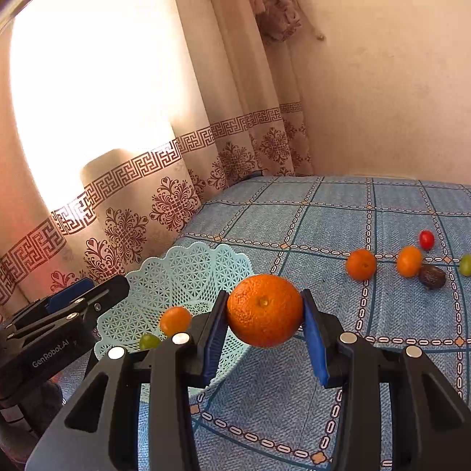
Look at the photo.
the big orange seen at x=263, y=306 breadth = 3.5 cm
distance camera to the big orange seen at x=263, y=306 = 9.6 cm
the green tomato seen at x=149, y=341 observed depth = 21.1 cm
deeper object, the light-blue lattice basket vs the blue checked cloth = The blue checked cloth
